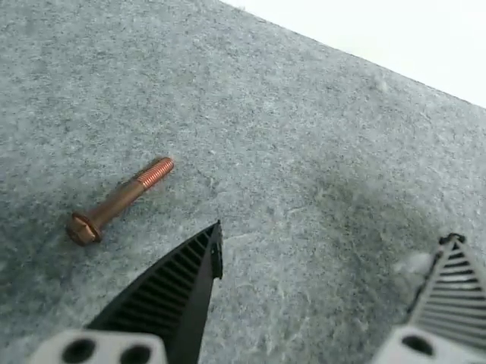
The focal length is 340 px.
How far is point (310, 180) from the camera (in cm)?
26.5
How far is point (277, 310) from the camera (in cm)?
20.5
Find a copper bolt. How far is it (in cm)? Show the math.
Location: (117, 200)
Edge pixels: (70, 237), (169, 171)
Span in the image = √((169 − 70)² + (237 − 171)²) = 119 px
Physical span ≈ 6.9 cm
Distance from the camera = focal length × physical span / span in the image = 340 × 6.9 / 119 = 19.7 cm
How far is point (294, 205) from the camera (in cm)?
24.7
